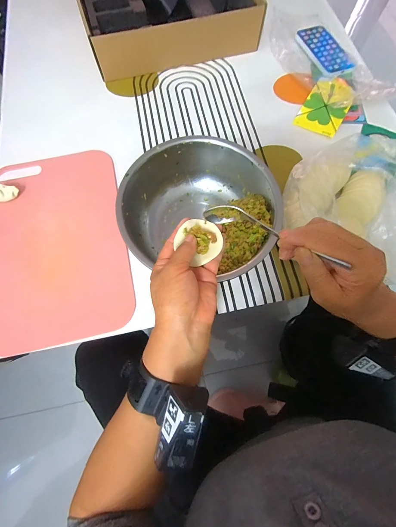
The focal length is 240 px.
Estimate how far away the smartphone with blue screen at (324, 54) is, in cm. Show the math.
Edges: (303, 28), (342, 75)
Physical span ~ 13.7 cm
Span in pixels = sqrt((342 - 303)**2 + (75 - 28)**2) = 61 px
Distance from the camera = focal length * physical span / span in pixels = 240 * 13.7 / 61 = 53.9 cm
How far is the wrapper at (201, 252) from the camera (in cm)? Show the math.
Edges: (173, 243), (223, 243)
Physical span ~ 5.8 cm
Span in pixels = 223 - 173 = 50 px
Distance from the camera = focal length * physical span / span in pixels = 240 * 5.8 / 50 = 27.8 cm
